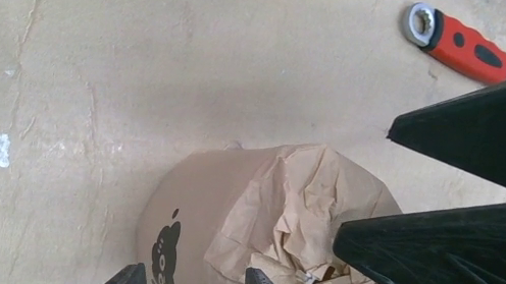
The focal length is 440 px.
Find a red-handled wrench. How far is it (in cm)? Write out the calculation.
Pixel: (438, 33)
Edges: (450, 66), (472, 29)
Size in the image = sqrt((472 - 450)^2 + (66 - 29)^2) = 43 px
Physical size: about 3.7 cm
Distance = focal length * physical size / size in the image = 440 * 3.7 / 43 = 37.9 cm
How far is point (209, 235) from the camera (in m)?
0.174
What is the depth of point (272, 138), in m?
0.307
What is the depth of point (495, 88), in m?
0.187
